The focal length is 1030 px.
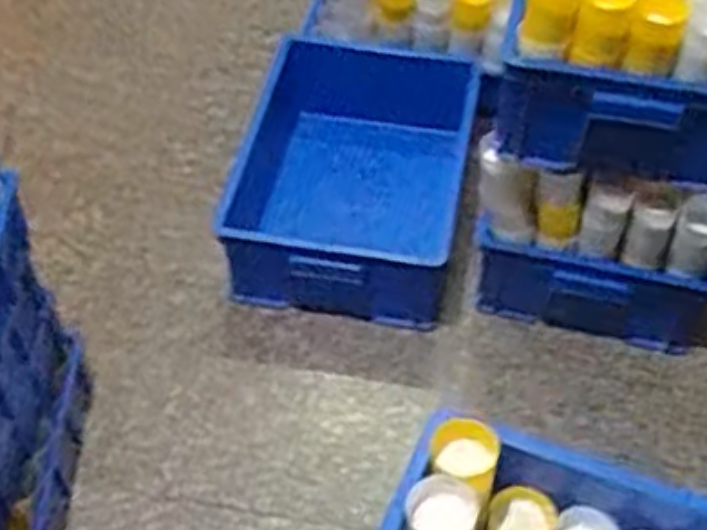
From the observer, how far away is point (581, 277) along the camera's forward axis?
4.752 feet

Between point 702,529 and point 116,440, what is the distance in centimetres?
79.9

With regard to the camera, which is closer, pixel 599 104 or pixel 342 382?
pixel 599 104

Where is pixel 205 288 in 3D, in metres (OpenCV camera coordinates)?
(-0.223, 0.036, 1.565)

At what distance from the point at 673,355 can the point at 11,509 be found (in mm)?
925

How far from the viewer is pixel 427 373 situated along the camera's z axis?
147.7 cm

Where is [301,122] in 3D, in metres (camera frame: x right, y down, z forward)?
(-0.086, -0.236, 1.720)

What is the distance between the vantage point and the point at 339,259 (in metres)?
1.492

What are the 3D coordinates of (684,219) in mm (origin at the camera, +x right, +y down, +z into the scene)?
(426, -58, 1315)

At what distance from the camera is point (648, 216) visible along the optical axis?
4.335 ft

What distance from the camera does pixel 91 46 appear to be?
195.9 cm

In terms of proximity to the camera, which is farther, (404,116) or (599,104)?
(404,116)

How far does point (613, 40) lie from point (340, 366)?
603 mm

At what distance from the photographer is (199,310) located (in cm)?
155.1

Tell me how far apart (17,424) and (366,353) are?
1.626 ft

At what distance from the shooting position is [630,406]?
4.721 ft

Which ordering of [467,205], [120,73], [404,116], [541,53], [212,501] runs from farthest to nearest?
[120,73] > [404,116] > [467,205] > [212,501] > [541,53]

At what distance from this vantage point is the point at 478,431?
95.9cm

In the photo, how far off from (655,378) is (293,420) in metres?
0.533

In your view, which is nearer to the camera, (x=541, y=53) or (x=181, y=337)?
(x=541, y=53)

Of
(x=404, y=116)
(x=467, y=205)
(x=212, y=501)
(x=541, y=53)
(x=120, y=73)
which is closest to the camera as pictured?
(x=541, y=53)

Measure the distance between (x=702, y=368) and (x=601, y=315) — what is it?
17.1 cm

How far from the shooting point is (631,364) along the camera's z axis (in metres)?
1.509
